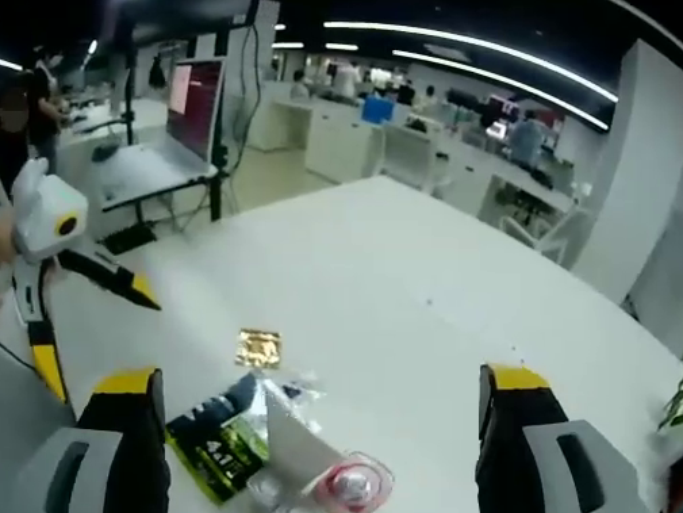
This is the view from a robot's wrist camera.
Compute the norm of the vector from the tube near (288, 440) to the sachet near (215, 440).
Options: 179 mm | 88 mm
179 mm
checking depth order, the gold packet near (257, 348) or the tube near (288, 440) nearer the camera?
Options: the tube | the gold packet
the tube
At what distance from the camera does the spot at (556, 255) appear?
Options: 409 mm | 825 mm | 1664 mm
1664 mm
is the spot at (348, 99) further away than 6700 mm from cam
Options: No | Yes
No
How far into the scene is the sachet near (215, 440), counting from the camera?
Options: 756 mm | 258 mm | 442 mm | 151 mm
258 mm
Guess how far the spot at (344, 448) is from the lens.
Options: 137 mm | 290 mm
290 mm
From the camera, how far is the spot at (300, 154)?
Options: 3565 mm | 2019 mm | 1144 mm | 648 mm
3565 mm
